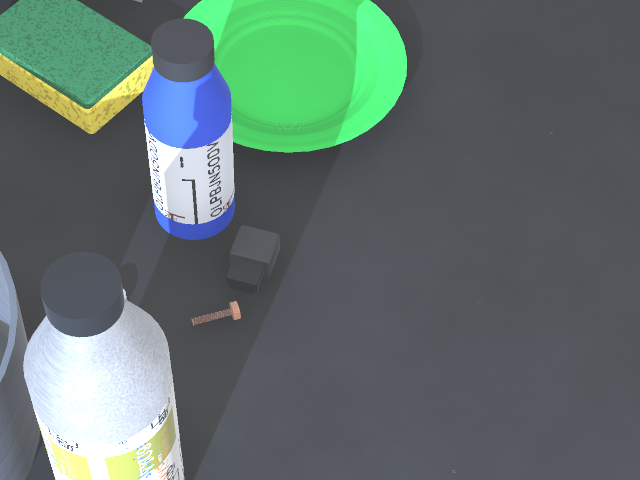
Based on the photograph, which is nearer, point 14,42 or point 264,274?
point 264,274

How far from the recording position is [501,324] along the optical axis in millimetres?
702

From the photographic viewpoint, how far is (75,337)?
497mm

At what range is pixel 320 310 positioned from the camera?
0.703m

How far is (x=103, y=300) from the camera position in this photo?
1.598 ft

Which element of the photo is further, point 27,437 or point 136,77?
point 136,77

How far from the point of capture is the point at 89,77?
0.754 metres

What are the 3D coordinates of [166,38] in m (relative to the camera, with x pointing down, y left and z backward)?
(-0.097, 0.074, -0.631)

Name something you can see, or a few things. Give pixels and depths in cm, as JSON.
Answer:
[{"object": "plate", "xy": [304, 69], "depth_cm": 79.7}]

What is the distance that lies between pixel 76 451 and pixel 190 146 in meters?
0.182

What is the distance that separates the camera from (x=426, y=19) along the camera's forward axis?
0.830 meters

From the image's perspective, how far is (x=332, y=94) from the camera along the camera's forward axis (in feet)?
2.579

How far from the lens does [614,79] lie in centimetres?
80.6

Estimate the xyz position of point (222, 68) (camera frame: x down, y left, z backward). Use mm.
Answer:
(-104, 59, -795)

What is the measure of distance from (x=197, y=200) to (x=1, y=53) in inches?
6.51

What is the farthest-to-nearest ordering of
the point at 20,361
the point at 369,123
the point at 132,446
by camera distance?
1. the point at 369,123
2. the point at 20,361
3. the point at 132,446

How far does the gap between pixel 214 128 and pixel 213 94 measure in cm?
1.9

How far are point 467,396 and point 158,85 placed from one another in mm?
222
